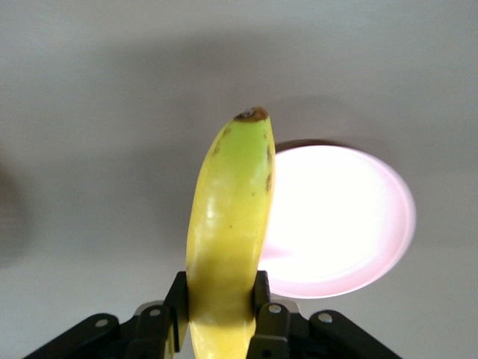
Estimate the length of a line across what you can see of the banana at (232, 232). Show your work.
Physical size ≈ 3.5 cm
Endpoints: (189, 227), (264, 237)
Apparent size = √((264 - 189)² + (237 - 227)²) = 76 px
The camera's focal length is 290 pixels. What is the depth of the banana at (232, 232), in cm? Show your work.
Depth = focal length × physical size / apparent size = 290 × 3.5 / 76 = 13.4 cm
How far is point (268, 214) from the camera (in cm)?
13.4
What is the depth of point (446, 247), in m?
0.32
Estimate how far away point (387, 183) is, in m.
0.27
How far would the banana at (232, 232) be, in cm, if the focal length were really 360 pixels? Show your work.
Depth = focal length × physical size / apparent size = 360 × 3.5 / 76 = 16.6 cm
